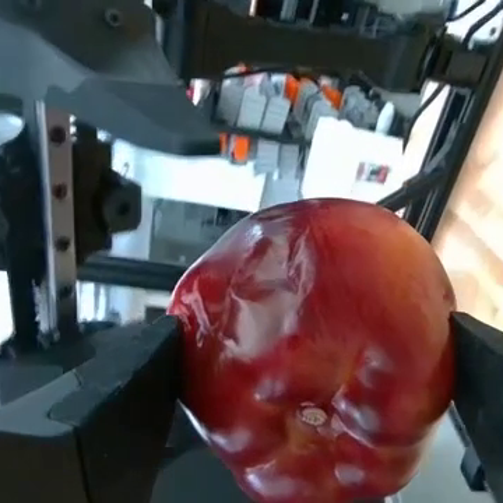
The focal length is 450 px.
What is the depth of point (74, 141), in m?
0.16
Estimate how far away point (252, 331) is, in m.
0.09
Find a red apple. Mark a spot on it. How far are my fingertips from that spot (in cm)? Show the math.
Where the fingertips would meet: at (309, 331), depth ~ 10.9 cm
Red apple: at (312, 302), depth ~ 8.8 cm
Forward = object depth - fingertip depth = 8.8 - 10.9 = -2.1 cm
Right of the fingertips ~ -0.2 cm
Down from the fingertips ~ -0.9 cm
Total distance = sqrt(forward**2 + right**2 + down**2) = sqrt((-2.1)**2 + (-0.2)**2 + (-0.9)**2) = 2.3 cm
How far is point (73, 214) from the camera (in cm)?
16.7
